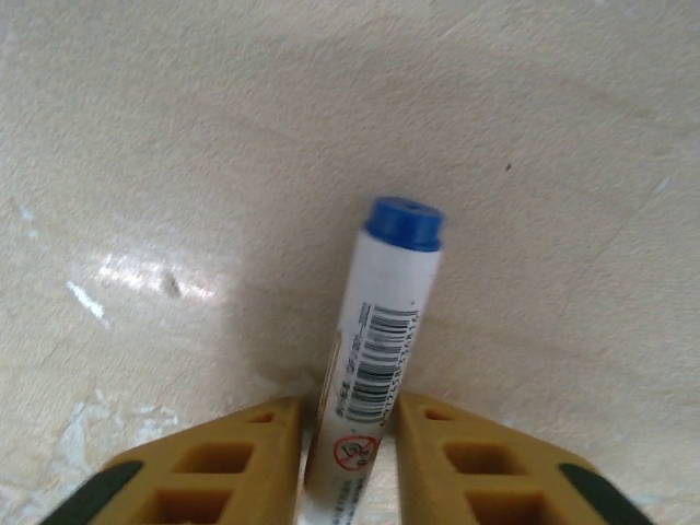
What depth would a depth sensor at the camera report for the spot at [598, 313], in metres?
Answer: 0.08 metres
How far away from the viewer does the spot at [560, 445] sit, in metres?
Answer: 0.09 metres
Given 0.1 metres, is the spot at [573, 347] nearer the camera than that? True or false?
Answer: true
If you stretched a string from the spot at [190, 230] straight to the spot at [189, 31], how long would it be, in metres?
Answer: 0.03 metres
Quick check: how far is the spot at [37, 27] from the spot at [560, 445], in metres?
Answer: 0.13 metres
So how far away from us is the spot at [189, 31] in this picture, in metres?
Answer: 0.07 metres
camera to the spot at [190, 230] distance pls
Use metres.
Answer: 0.08 metres
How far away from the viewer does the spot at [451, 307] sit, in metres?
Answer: 0.08 metres
